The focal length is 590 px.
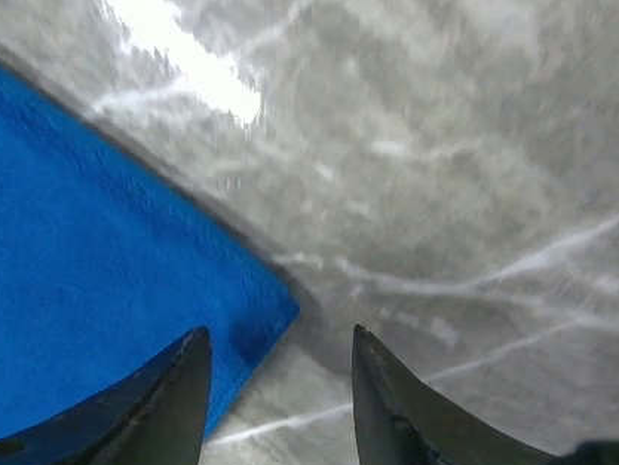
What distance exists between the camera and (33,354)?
0.617 feet

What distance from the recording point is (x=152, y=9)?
0.465 ft

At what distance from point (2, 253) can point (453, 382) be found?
139mm

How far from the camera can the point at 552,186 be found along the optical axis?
0.132m

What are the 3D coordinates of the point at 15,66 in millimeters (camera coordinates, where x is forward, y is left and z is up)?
(158, 79, 45)

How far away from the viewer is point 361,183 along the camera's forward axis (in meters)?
0.144

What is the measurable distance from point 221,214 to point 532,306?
0.272 feet

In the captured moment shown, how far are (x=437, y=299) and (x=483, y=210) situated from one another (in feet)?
0.086

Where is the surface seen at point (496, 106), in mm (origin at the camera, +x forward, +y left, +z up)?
(129, -41, 27)

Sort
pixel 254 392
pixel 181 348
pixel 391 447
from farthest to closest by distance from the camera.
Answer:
1. pixel 254 392
2. pixel 181 348
3. pixel 391 447

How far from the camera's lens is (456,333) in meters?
0.151

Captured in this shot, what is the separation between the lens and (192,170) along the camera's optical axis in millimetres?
155

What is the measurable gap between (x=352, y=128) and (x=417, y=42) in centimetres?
2.4

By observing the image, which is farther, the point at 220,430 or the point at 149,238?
the point at 220,430

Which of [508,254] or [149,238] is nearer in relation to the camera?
[508,254]

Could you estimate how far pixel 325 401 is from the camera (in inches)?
6.73

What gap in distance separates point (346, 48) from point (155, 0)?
48 mm

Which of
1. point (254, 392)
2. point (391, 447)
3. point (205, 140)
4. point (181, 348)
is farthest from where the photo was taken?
point (254, 392)

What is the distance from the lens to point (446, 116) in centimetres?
13.2

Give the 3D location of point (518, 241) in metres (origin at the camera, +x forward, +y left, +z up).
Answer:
(0.138, -0.049, -0.002)

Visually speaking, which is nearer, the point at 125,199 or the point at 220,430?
the point at 125,199

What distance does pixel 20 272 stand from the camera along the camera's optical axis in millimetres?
177

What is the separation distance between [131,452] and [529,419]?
0.377ft
